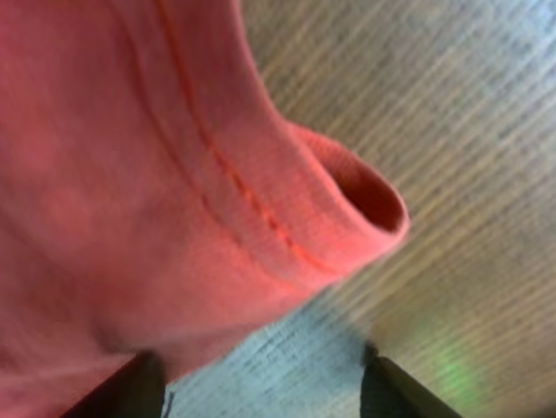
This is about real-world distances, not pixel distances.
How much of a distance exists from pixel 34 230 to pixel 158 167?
0.028 meters

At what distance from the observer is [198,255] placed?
0.249ft

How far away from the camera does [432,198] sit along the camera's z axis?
0.238ft

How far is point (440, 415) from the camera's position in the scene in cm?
6.6

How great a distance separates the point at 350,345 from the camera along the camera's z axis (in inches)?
3.68

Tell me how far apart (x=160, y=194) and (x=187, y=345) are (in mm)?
36

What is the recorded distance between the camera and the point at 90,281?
0.083 m

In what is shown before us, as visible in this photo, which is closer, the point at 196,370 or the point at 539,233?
the point at 539,233

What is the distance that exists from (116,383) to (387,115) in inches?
2.52

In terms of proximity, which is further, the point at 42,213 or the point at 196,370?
the point at 196,370

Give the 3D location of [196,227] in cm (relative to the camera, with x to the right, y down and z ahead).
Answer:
(-1.4, 0.3, 7.3)

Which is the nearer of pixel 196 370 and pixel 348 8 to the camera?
pixel 348 8

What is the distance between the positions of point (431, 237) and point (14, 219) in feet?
0.243

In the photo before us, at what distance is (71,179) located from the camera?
7.0cm

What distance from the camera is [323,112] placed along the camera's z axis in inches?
2.54

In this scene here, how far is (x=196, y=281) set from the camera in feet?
0.258

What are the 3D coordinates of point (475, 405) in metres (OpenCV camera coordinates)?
(0.048, 0.048, 0.105)

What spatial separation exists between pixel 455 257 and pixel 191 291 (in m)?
0.049

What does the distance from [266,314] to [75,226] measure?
0.127ft

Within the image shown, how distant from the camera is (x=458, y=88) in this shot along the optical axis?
0.062 m

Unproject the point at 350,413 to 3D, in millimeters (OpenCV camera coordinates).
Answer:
(18, 51, 108)
